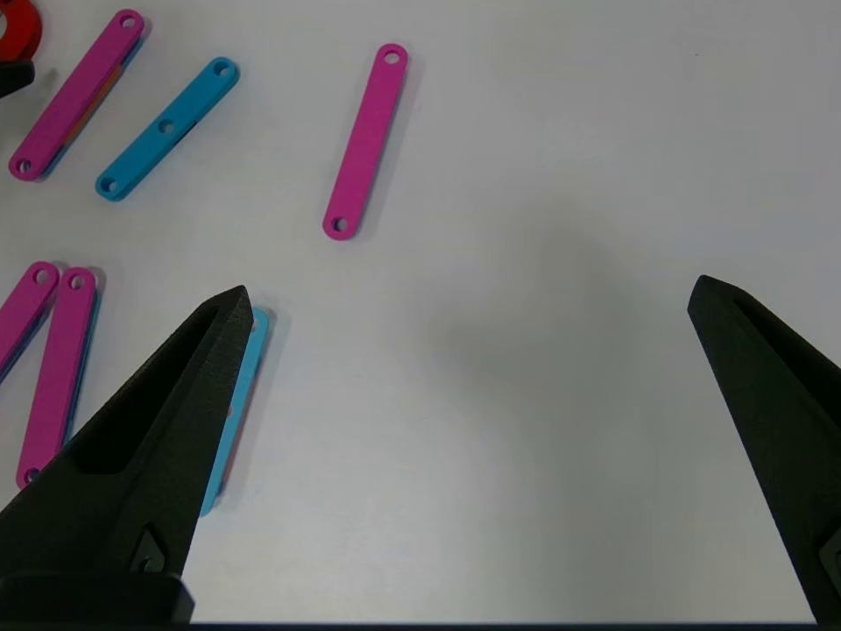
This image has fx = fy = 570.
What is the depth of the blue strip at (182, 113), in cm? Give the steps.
Real span ~ 11.8 cm
Endpoints: (102, 196), (232, 62)
Span in pixels = sqrt((232 - 102)**2 + (196 - 62)**2) = 187 px
Depth = focal length * real span / span in pixels = 570 * 11.8 / 187 = 36.0 cm
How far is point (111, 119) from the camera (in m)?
0.365
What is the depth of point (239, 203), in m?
0.352
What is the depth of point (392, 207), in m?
0.349
